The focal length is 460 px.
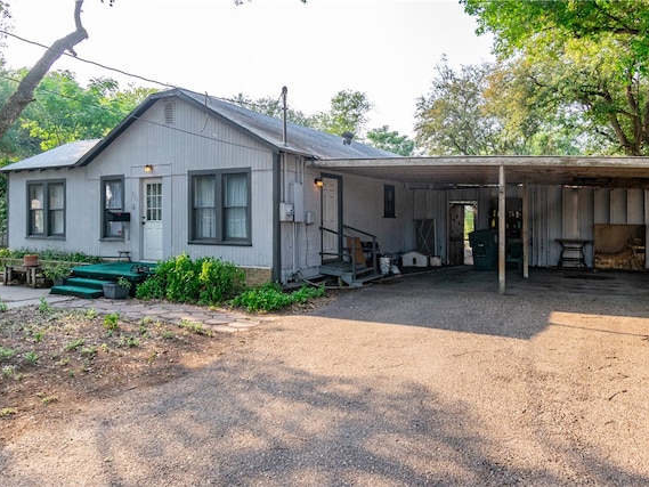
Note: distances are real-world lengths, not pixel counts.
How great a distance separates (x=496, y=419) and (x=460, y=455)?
2.30 feet

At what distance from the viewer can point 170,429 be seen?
3421 millimetres

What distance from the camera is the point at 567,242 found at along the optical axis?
531 inches

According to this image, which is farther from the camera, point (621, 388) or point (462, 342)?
point (462, 342)

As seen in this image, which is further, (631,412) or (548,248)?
(548,248)

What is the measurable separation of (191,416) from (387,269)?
875 centimetres

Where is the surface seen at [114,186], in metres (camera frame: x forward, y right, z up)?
(11.56, -5.14, 1.40)

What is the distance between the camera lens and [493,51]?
12.4 metres

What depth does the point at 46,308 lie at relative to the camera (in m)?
7.30

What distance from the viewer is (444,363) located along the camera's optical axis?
483cm

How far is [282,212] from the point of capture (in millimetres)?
8813

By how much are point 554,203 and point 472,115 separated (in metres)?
12.3

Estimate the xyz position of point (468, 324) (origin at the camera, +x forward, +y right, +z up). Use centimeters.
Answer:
(653, 205, -115)

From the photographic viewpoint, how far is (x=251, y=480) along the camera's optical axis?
2.68 metres

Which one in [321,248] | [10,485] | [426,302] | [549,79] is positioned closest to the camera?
[10,485]

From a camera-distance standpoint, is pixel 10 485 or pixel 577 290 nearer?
pixel 10 485

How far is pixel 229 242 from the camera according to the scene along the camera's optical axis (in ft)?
31.5

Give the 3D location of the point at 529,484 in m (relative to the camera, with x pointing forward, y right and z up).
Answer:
(2.58, 1.16, -1.36)

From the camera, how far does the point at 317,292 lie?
8.85 metres

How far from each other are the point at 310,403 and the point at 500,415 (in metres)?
1.50

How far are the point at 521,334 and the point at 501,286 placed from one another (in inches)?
120

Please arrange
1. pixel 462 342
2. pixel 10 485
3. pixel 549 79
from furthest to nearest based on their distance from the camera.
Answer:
pixel 549 79 > pixel 462 342 > pixel 10 485

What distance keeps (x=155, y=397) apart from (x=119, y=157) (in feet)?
28.7
